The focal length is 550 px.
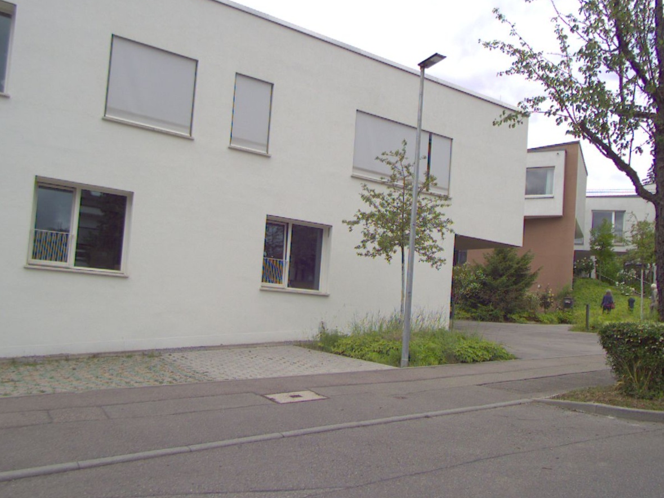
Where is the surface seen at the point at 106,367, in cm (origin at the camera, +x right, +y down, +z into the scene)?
(-391, 197, 935)

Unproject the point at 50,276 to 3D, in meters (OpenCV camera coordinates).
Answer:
(-6.06, 0.56, 11.63)

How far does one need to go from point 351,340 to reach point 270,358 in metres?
2.10

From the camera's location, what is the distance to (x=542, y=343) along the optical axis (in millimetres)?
14599

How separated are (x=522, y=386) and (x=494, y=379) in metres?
0.61

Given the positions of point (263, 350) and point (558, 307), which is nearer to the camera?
point (263, 350)

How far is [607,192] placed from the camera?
43.7m

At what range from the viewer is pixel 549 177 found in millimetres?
31773

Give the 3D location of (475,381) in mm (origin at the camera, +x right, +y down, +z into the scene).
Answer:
(2264, 2032, 8851)

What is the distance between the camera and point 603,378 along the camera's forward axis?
9339 millimetres

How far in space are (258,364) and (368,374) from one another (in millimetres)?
2091

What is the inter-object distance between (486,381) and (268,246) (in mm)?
10425

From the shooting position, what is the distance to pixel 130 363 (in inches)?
388

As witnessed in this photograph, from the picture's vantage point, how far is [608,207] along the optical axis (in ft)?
143

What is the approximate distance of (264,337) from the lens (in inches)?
566

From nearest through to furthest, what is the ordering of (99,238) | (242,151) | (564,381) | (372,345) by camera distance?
(564,381)
(372,345)
(242,151)
(99,238)

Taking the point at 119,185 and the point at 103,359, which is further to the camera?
the point at 119,185

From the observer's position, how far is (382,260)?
54.7 feet

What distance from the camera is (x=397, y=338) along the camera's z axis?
11.6 metres

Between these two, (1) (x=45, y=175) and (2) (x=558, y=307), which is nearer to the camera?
(1) (x=45, y=175)

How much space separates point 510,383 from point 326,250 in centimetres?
772

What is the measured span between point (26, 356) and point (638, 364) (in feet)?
35.2

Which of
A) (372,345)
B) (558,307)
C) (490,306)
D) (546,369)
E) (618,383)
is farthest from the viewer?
(558,307)
